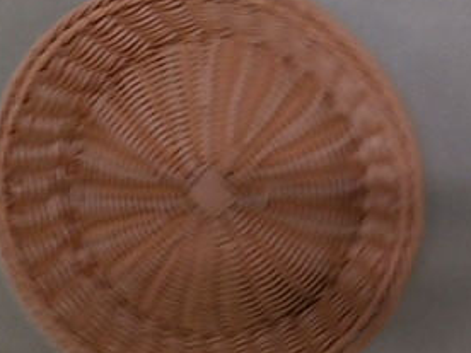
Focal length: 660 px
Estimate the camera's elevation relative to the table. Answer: 47.8 centimetres.
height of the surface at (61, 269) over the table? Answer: 3.1 centimetres.
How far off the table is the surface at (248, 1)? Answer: 5.3 centimetres.
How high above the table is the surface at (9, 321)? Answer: 0.0 centimetres.
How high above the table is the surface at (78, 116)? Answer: 1.6 centimetres.
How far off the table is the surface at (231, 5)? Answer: 4.4 centimetres.
